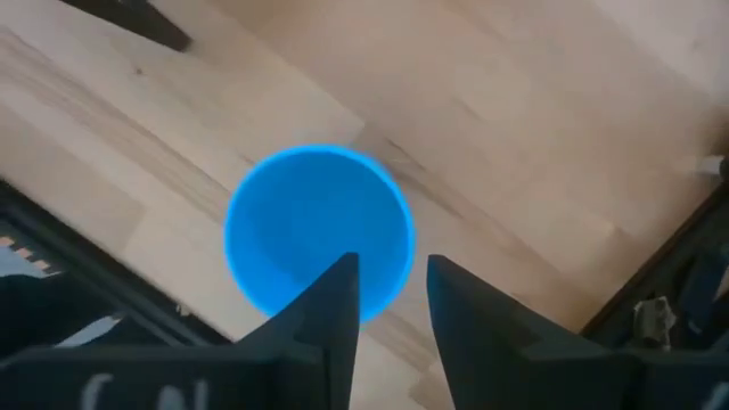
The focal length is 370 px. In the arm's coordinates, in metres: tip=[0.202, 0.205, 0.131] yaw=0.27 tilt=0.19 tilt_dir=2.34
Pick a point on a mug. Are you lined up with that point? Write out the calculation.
Mug: pixel (317, 226)
Where the gripper would land: (403, 193)
Error right in the picture ≈ -0.051 m
Error up in the picture ≈ -0.016 m
Picture right, in the arm's axes = (cos(yaw), sin(yaw)) = (cos(0.27), sin(0.27)) = (0.964, 0.267)
Picture up, in the arm's axes = (-sin(yaw), cos(yaw)) = (-0.267, 0.964)
Move = error right × picture right + error up × picture up = -0.051 × (0.964, 0.267) + (-0.016) × (-0.267, 0.964) = (-0.045, -0.029) m
New position = tip + move = (0.202, 0.205) + (-0.045, -0.029) = (0.157, 0.176) m
Length of the move = √((-0.045)² + (-0.029)²) = 0.054 m
Lined up (within 0.02 m)? 0.054 ≥ 0.02, so no
